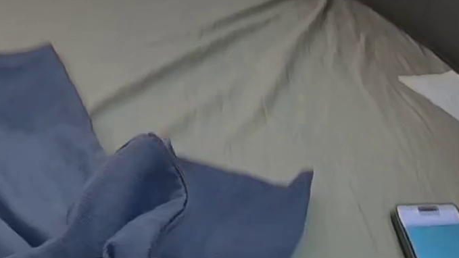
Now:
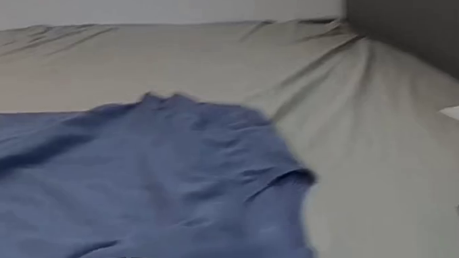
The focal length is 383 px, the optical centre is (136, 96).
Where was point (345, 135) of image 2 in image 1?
[265, 95]
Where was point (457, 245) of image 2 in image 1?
out of view
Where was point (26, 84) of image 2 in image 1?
out of view
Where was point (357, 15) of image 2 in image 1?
out of view
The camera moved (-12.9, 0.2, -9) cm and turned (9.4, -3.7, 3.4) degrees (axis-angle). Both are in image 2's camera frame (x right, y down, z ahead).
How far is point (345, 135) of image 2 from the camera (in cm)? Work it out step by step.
Same point in image 1: (265, 95)
Lens distortion: too large to triangulate
Depth by eye ≈ 52.7 cm
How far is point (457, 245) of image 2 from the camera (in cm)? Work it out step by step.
Same point in image 1: out of view, so can't triangulate
Depth by eye ≈ 28.2 cm
